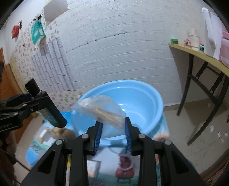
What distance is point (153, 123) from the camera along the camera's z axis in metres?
0.150

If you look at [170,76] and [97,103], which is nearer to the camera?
[97,103]

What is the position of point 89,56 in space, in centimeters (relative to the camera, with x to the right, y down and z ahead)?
(-19.6, -32.9, 64.9)

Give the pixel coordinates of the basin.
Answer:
(143, 98)

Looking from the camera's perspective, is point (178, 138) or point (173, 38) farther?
point (178, 138)

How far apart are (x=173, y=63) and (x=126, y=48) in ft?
1.361

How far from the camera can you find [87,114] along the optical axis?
0.110m

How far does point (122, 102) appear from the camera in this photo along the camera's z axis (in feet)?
1.121

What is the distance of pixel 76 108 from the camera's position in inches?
4.49

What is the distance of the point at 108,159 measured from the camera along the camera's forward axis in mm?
188

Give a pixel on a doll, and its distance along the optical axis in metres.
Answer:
(63, 132), 0.238 metres

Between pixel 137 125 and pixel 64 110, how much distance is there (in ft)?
3.867

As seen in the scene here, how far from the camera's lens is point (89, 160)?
189 millimetres

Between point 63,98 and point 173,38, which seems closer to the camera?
point 173,38

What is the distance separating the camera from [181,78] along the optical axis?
0.630 m

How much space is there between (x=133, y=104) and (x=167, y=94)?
0.648 meters

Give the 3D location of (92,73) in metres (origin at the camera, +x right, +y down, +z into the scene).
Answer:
(-0.183, -0.204, 0.741)

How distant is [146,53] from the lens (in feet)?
1.888

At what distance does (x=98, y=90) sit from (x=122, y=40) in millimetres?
460
